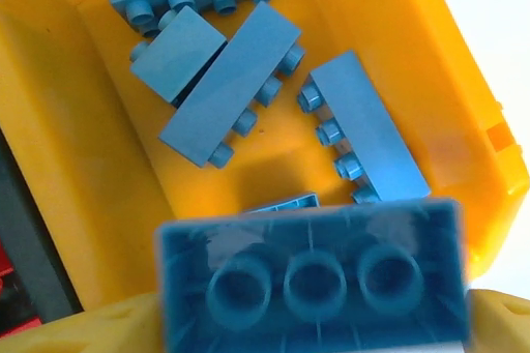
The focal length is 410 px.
**Alignment to the yellow-orange rectangular plastic bin at <384, 6>, two components please: lateral and vertical.
A: right 21mm, up 60mm B: right 21mm, down 60mm C: left 21mm, up 60mm D: left 21mm, down 60mm**
A

**Looking at this frame, how far are the fingertips from the blue plastic studded brick at <312, 291>?
A: 24mm B: 13mm**
B

**What's the along-axis gap between the gripper tips and the yellow-orange rectangular plastic bin at <384, 6>?
A: 37mm B: 70mm**
B

